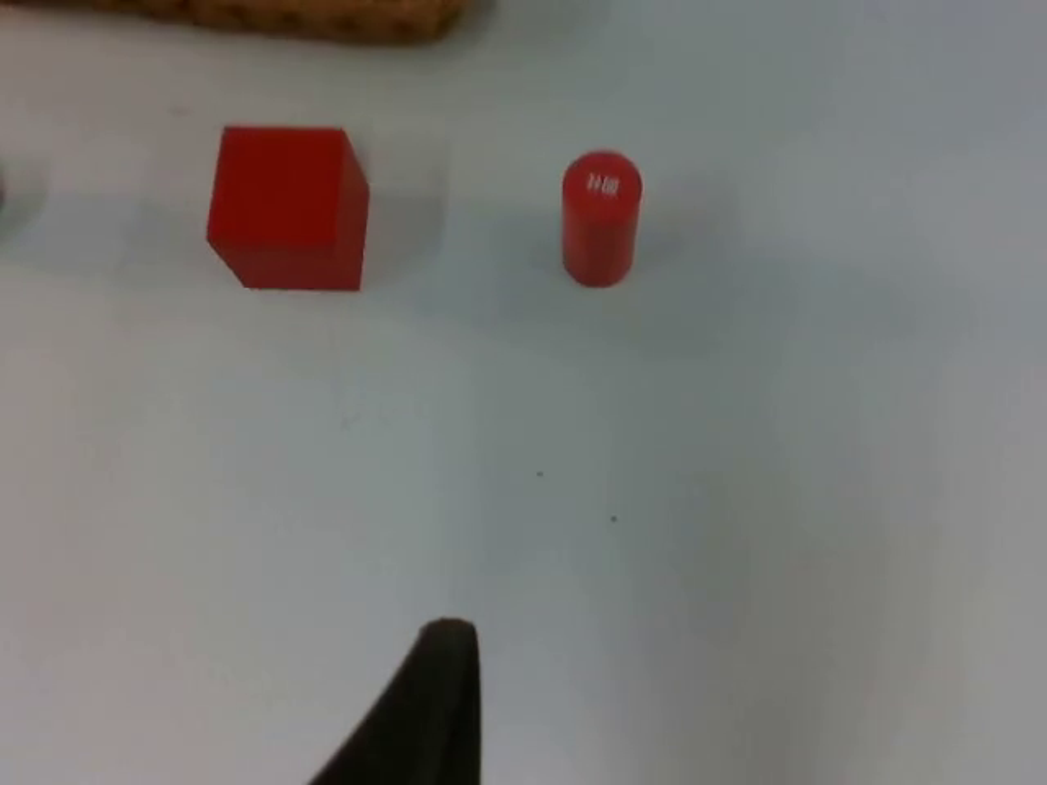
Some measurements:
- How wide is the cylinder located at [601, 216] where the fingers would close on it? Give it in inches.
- 1.1 inches
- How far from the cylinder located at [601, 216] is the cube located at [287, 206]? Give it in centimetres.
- 11.9 centimetres
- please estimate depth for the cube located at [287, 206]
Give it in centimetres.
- 37.8 centimetres
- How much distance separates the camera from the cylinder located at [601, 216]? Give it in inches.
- 14.0 inches
